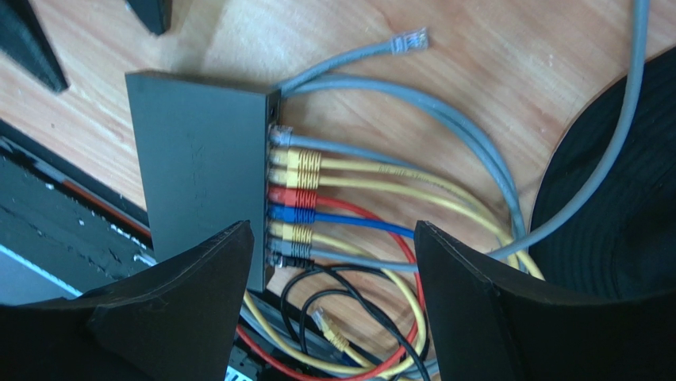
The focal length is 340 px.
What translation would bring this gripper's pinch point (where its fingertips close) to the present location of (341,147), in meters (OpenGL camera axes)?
(0.006, 0.045, -0.083)

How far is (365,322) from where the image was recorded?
319mm

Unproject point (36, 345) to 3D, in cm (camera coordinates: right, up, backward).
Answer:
(-4.1, -2.2, -4.7)

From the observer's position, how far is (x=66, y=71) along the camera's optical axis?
27.3cm

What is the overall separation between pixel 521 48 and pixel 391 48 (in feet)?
0.252

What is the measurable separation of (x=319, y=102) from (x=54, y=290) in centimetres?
39.2

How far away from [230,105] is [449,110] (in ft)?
0.446

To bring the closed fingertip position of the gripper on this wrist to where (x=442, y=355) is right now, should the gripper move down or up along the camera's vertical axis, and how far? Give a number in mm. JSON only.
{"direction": "down", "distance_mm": 36}

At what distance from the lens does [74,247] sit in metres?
0.356

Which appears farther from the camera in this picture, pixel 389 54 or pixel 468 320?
pixel 389 54

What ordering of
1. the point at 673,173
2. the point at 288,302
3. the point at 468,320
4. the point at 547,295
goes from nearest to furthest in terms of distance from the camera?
the point at 547,295
the point at 468,320
the point at 673,173
the point at 288,302

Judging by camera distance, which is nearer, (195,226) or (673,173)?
(673,173)

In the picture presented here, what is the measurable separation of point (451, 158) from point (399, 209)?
5.4 cm

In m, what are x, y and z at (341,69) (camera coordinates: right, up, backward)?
(0.005, 0.079, -0.228)

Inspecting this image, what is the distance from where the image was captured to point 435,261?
116 mm

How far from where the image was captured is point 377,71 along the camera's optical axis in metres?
0.224

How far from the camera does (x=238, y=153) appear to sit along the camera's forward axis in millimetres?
225

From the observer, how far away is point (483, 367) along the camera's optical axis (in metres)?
0.080

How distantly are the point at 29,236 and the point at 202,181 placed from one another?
266 millimetres

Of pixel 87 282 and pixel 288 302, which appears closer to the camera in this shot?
pixel 288 302

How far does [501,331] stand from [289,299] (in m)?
0.278

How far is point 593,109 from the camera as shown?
0.668ft

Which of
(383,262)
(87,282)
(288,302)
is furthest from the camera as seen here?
(87,282)

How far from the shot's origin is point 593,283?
244mm

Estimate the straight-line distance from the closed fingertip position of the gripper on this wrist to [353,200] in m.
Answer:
0.117

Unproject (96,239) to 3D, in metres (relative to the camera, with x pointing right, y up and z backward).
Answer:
(-0.243, -0.052, -0.346)

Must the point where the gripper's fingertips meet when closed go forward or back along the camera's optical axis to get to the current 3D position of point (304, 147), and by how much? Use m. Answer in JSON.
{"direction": "forward", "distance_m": 0.101}
